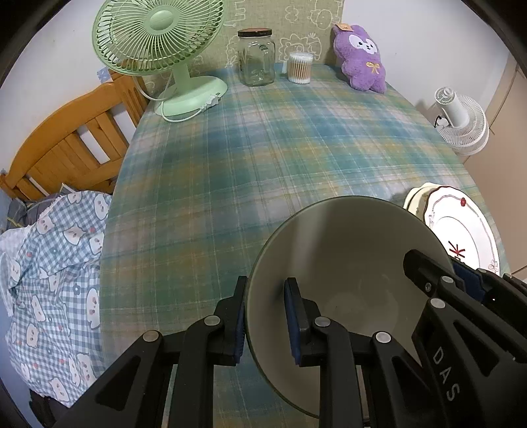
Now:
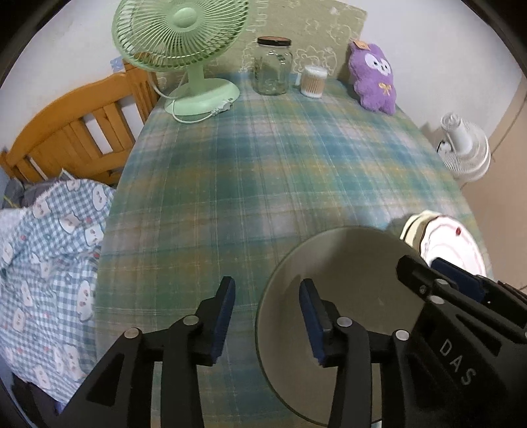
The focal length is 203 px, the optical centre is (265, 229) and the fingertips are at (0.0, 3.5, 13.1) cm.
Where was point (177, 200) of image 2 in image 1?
[171, 196]
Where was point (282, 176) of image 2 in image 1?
[274, 161]
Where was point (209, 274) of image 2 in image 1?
[207, 266]
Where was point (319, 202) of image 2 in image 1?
[314, 184]
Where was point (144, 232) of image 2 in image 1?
[142, 231]
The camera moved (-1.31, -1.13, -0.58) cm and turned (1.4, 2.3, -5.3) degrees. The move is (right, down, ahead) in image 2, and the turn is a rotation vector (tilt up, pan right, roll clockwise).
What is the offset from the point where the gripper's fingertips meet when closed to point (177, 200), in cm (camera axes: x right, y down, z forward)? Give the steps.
Match in image 1: (171, 196)
Lens distortion: too large to triangulate
Depth ≈ 24.3 cm
Right of the camera ≈ -11.5 cm
Down from the camera ≈ -3.8 cm
Offset = (right, down, depth) − fingertips = (-11.5, -3.8, 24.3) − (0.0, 3.5, 13.1) = (-11.5, -7.3, 11.2) cm
If I closed now, would that point be between the fingertips? no
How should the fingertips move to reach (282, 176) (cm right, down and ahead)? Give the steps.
Match in image 1: (274, 161)
Lens distortion: small
Without the rotation = (274, 161) rotated by (-1.4, -2.3, 5.3) degrees = (272, 167)
Disparity in x = 272 − 282 = -10 px
Pixels from centre = 272 − 265 = 7 px
Depth = (focal length × move right − pixels from centre × move ahead) / disparity = (203 × (-1.31) − 7 × (-0.58)) / (-10) = (-265.93 − (-4.06)) / (-10) = -261.87 / (-10) = 26.2 cm
Right of the camera ≈ 2.3 cm
Down from the camera ≈ -7.1 cm
Offset = (right, down, depth) − fingertips = (2.3, -7.1, 26.2) − (0.0, 3.5, 13.1) = (2.3, -10.6, 13.1) cm
If I closed now, would that point be between the fingertips? no
